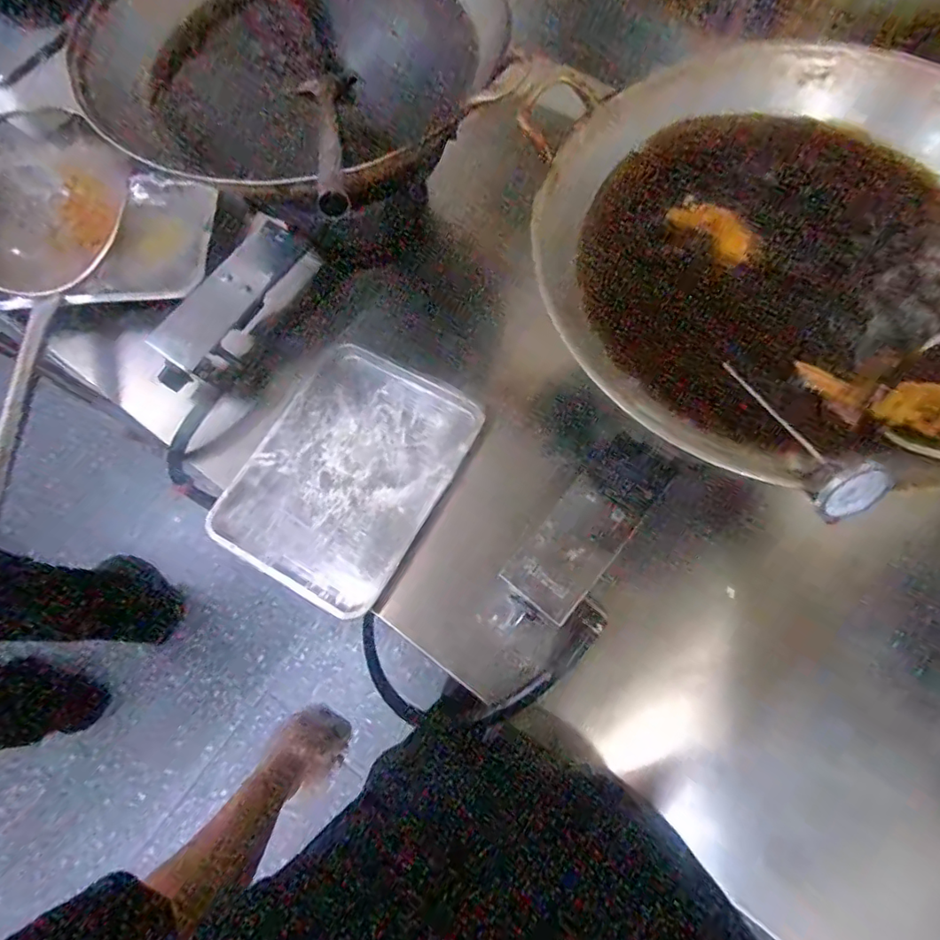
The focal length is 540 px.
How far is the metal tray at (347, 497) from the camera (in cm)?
69.8
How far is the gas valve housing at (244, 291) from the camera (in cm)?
76.7
